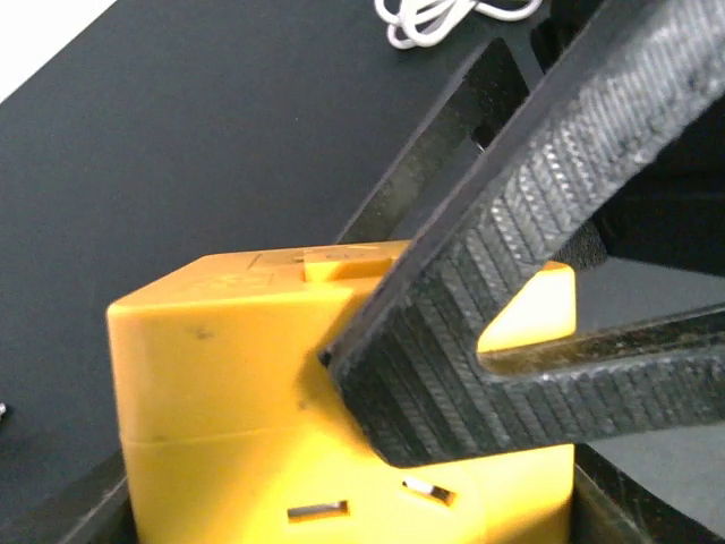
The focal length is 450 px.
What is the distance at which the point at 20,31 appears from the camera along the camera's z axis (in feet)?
1.299

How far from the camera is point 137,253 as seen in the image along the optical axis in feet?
1.063

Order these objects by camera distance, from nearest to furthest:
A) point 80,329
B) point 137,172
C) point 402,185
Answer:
1. point 402,185
2. point 80,329
3. point 137,172

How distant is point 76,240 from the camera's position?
1.093ft

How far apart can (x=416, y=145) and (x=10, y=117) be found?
0.436 m

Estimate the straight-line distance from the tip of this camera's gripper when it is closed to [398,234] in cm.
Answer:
22.5

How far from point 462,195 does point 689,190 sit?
0.221 feet

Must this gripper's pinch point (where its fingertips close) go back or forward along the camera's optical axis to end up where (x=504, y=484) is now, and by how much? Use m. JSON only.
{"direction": "back", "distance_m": 0.035}

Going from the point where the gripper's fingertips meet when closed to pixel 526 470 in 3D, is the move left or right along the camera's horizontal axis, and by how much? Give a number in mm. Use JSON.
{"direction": "right", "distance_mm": 21}

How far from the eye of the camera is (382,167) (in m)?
0.330

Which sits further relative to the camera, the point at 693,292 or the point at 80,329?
the point at 80,329

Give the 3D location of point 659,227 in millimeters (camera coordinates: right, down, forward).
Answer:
(66, -11, 97)

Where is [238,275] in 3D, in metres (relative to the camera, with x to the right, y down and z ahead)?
(-0.020, 0.000, 0.070)

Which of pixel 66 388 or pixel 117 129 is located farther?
pixel 117 129

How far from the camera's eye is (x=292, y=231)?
0.318 metres

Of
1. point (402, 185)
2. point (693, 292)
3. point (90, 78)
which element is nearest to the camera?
point (402, 185)

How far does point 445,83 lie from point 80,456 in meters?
0.369

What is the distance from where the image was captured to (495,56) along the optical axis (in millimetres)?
111

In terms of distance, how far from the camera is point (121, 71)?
15.36 inches

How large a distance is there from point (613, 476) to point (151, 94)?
16.69 inches

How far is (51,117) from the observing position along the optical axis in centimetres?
37.9

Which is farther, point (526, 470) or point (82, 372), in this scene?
point (82, 372)

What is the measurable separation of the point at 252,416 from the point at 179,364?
0.035 feet

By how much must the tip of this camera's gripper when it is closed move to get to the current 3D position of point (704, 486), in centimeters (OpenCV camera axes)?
(18.8, 8.4, 14.7)

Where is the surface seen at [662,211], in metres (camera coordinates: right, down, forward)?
(0.064, -0.014, 0.094)

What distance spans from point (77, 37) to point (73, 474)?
0.384 meters

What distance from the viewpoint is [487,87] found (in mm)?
112
